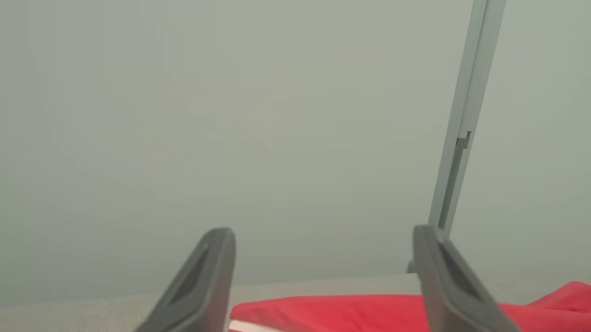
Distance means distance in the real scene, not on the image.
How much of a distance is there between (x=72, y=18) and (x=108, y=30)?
4.4 centimetres

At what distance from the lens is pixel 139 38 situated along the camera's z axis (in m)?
0.657

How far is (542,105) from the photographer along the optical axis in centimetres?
88.5

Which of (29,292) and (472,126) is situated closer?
(29,292)

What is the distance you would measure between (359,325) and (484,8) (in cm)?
67.3

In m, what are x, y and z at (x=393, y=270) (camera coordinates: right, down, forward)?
(0.197, 0.211, 0.894)

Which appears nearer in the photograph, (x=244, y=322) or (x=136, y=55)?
(x=244, y=322)

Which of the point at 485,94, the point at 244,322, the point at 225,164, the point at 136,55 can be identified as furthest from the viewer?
the point at 485,94

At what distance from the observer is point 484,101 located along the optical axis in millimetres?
845

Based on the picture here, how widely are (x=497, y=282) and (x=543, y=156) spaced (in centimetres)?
48.9

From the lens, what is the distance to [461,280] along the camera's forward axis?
8.5 cm

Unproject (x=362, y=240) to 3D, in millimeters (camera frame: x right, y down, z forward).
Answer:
(126, 143, 853)

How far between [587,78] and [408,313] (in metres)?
0.808

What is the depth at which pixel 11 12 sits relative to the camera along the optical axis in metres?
0.607

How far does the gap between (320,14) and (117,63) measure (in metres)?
0.307

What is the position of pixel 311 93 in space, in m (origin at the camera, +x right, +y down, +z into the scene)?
(0.026, -0.118, 0.748)

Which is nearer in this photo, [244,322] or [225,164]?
[244,322]

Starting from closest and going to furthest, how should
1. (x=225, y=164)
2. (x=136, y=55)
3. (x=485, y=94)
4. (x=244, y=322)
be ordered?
1. (x=244, y=322)
2. (x=136, y=55)
3. (x=225, y=164)
4. (x=485, y=94)

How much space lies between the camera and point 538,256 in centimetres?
100.6

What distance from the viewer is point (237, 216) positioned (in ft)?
2.515

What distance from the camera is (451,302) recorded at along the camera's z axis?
0.077 meters

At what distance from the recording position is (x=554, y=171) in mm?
945

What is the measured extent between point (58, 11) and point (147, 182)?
256mm
